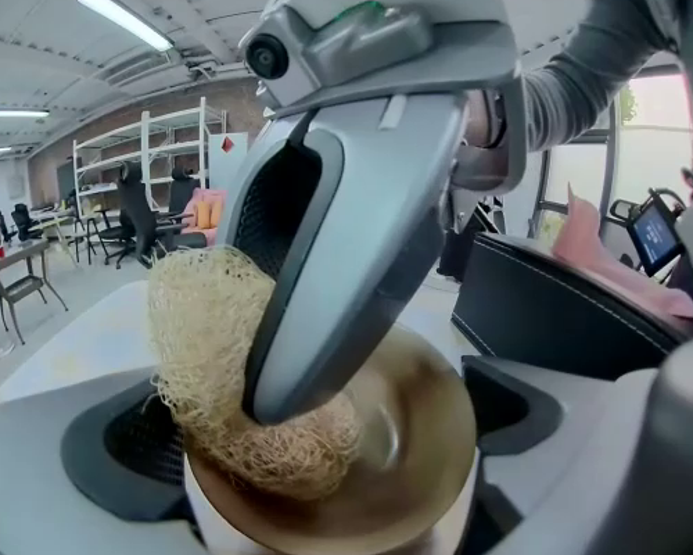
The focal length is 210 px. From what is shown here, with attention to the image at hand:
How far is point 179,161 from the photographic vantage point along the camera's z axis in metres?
2.388

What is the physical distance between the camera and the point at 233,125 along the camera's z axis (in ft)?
7.852

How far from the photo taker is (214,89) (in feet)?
6.846

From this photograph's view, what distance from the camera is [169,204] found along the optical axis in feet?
6.578

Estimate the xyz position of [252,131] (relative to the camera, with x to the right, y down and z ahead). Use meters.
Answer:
(-1.355, -2.133, 2.465)

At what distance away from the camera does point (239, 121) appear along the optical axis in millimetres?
2377

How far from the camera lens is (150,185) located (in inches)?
80.83

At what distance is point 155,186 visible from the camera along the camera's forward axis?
2327mm

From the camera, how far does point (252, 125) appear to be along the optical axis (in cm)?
243.1

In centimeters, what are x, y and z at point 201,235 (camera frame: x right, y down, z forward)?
(-129.1, -36.6, 160.1)

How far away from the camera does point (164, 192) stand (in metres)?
2.400

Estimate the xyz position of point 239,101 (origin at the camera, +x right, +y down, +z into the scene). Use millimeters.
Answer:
(-1561, -2571, 2245)
